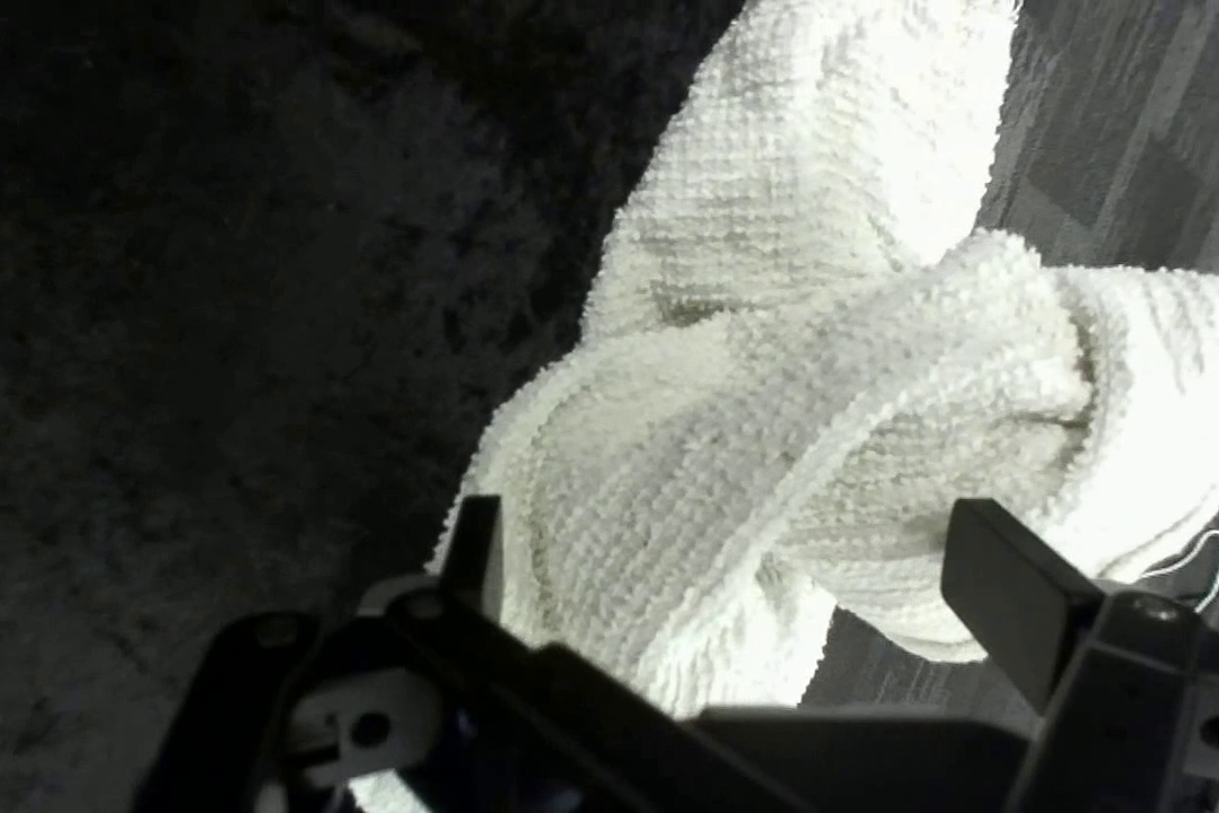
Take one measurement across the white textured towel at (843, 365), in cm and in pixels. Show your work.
True span ≈ 13.9 cm
Edge pixels: (613, 229), (1168, 558)
Apparent span = √((1168 − 613)² + (558 − 229)²) = 645 px
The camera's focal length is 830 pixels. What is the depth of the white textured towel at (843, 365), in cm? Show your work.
Distance from the camera = focal length × true span ÷ apparent span = 830 × 13.9 ÷ 645 = 17.9 cm
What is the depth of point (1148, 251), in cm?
174.8
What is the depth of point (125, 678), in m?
0.186
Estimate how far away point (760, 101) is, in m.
0.185
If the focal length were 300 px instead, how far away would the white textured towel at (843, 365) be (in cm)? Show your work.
Distance from the camera = focal length × true span ÷ apparent span = 300 × 13.9 ÷ 645 = 6.5 cm
